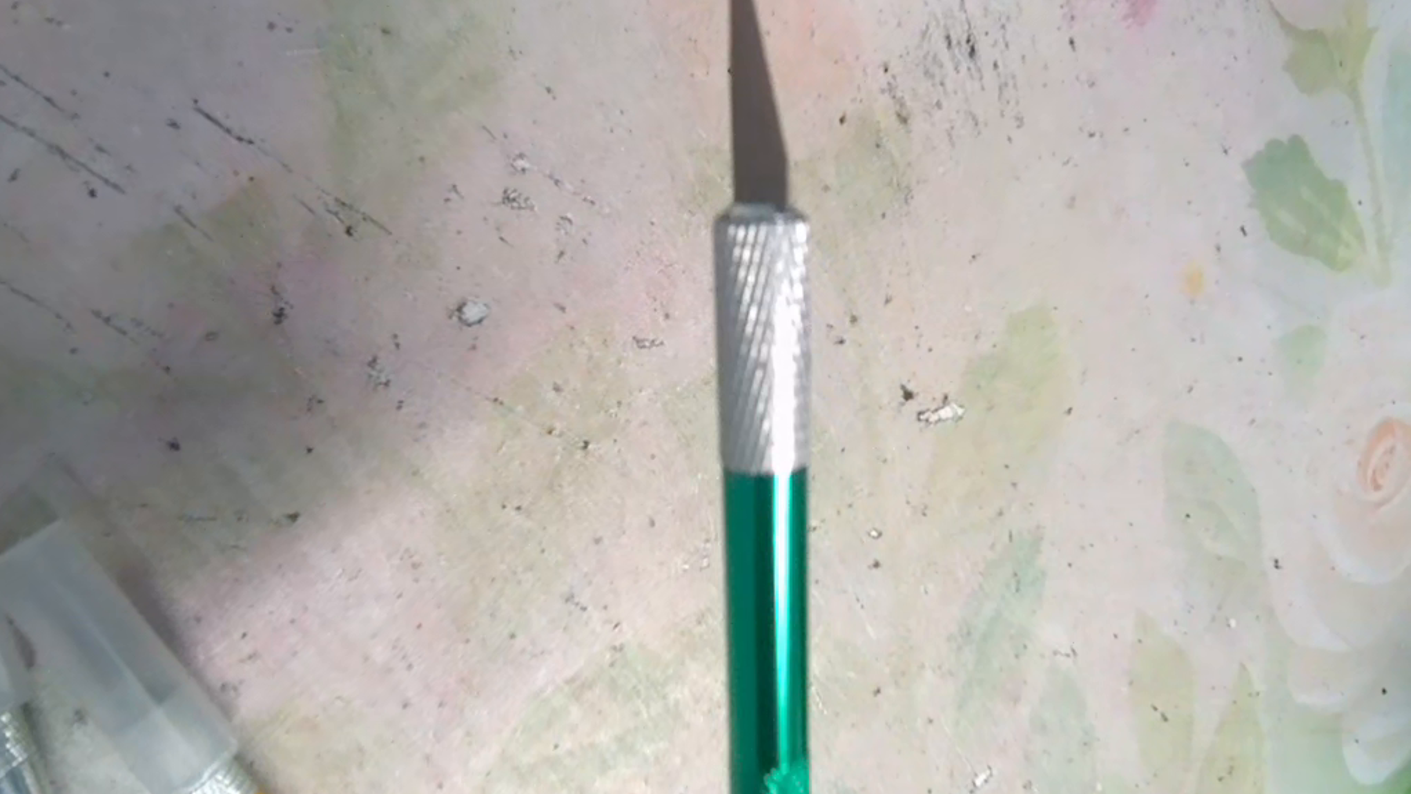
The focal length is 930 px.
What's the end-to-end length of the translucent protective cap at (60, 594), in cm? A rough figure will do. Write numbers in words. Four centimetres.
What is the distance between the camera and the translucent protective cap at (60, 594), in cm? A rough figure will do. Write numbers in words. Thirteen centimetres.
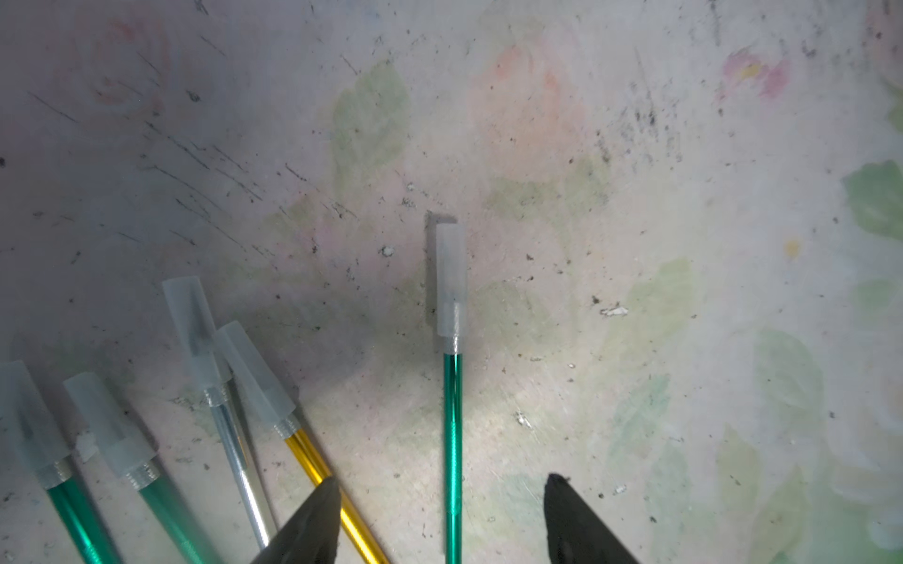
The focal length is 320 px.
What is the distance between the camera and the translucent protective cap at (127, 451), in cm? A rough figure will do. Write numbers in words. Twelve centimetres.
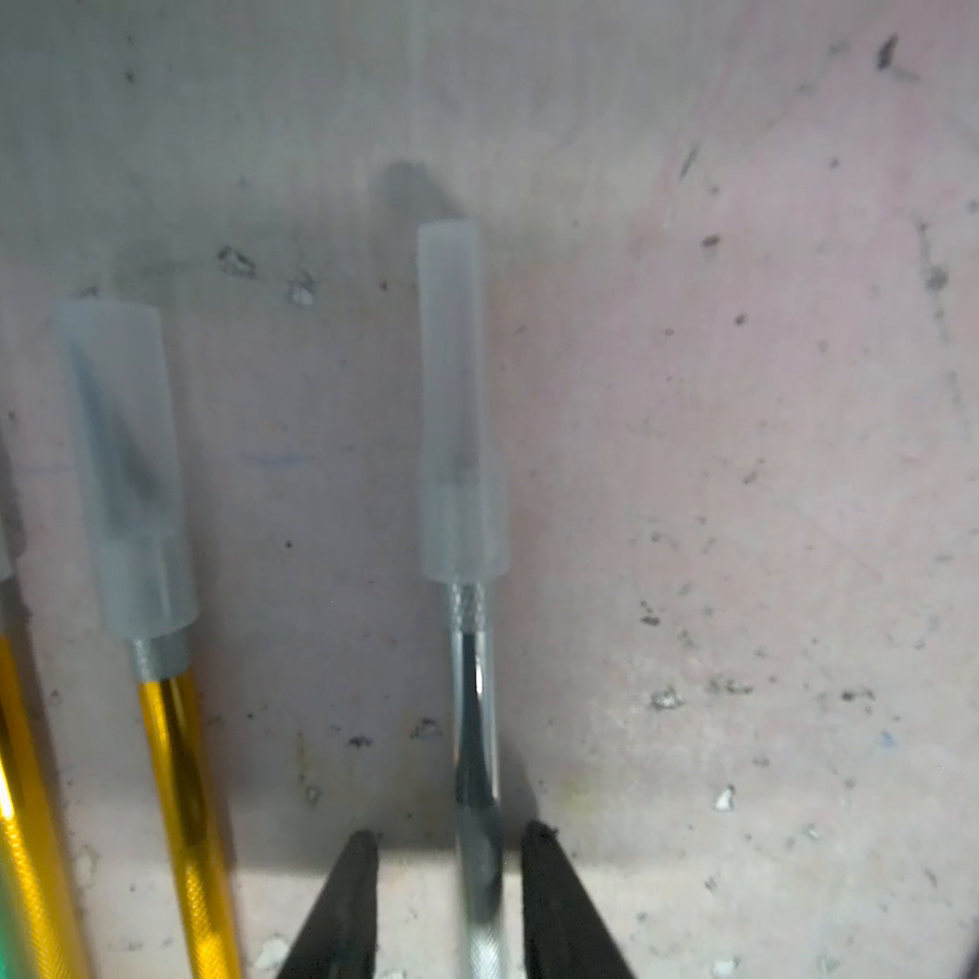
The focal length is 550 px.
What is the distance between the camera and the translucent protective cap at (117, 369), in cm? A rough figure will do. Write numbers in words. Seven centimetres.
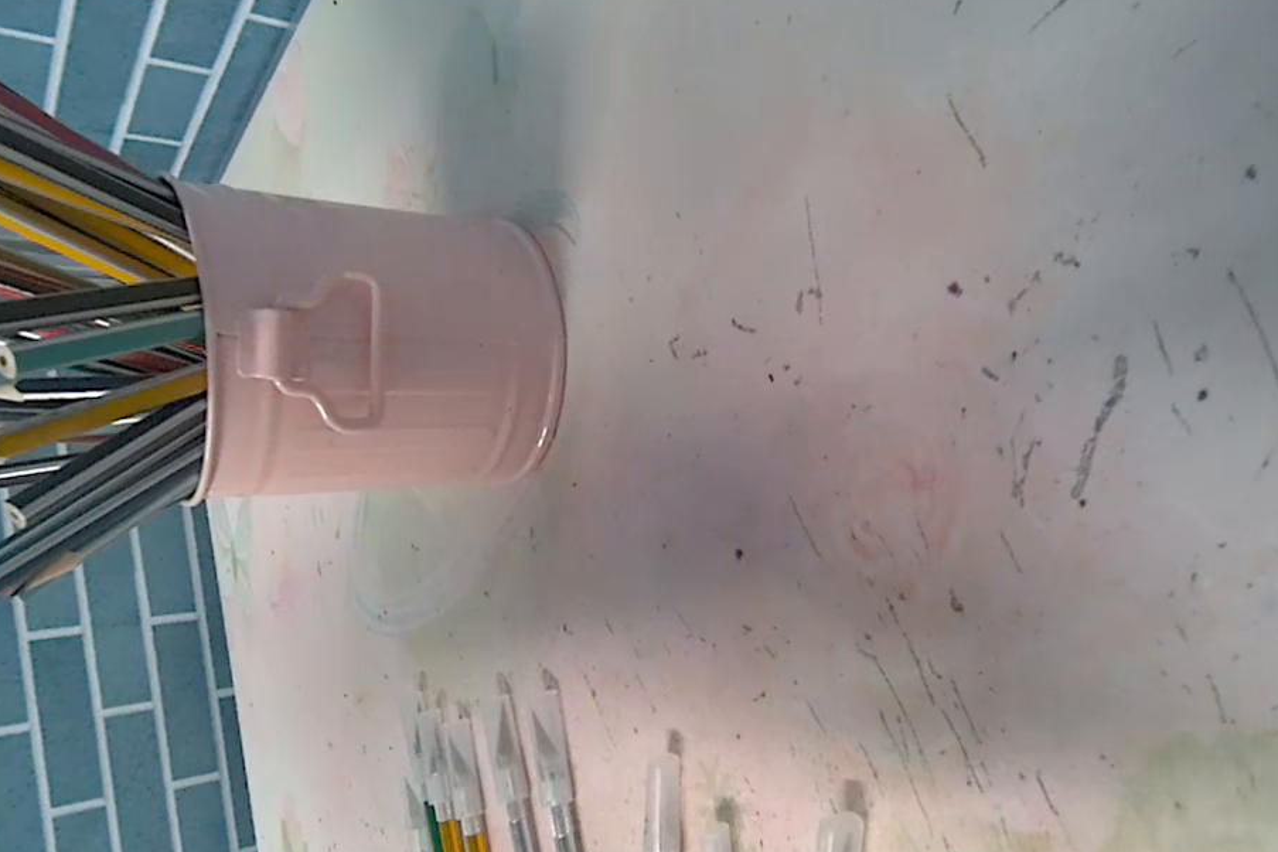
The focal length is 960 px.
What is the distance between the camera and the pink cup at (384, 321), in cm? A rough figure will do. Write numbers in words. Twenty-nine centimetres.
